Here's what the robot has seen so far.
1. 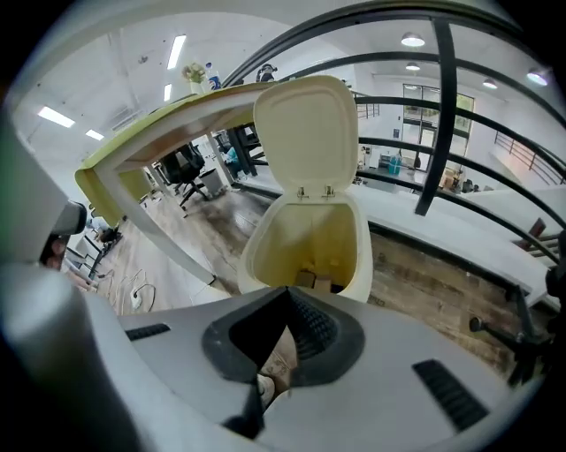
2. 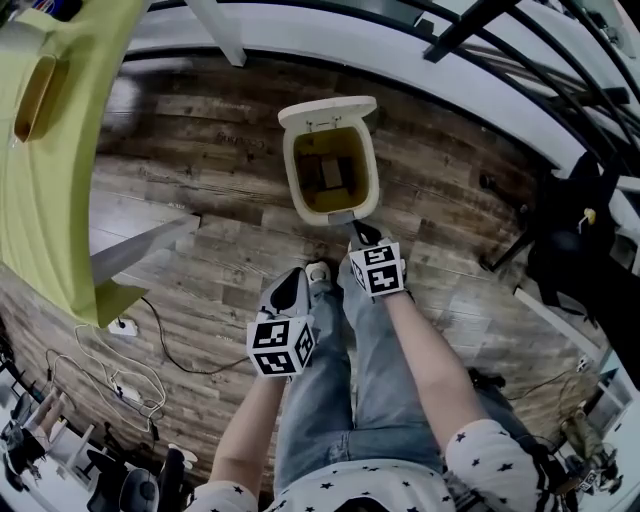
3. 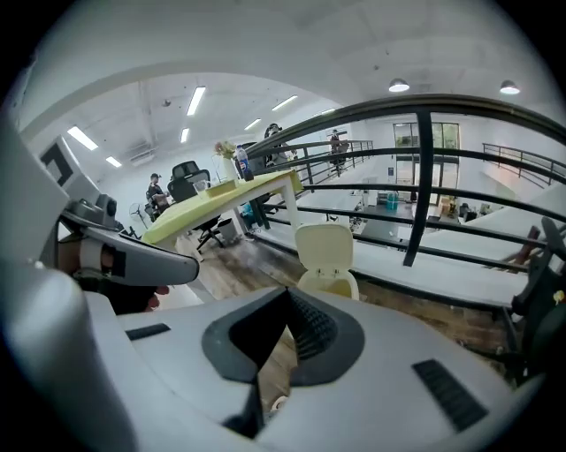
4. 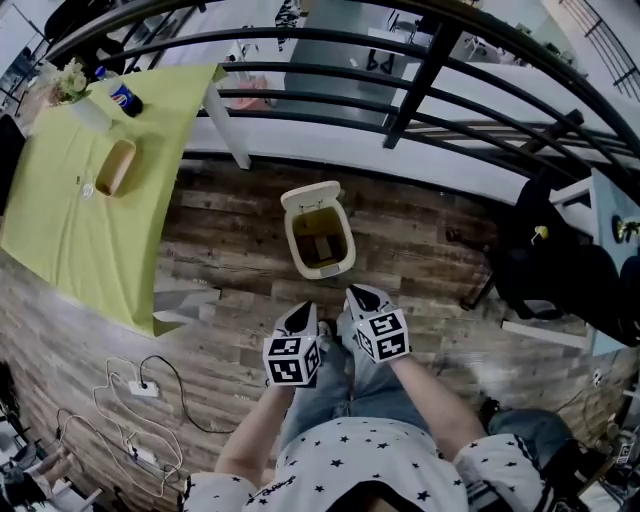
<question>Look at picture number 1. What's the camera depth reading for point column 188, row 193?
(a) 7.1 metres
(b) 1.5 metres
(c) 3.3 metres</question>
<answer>b</answer>
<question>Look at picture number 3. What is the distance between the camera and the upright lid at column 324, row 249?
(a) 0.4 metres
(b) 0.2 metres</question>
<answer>a</answer>
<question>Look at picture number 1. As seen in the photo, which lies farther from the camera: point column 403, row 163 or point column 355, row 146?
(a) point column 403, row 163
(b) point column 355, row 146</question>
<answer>a</answer>
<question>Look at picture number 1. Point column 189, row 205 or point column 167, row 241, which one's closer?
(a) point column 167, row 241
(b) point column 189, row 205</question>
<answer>a</answer>
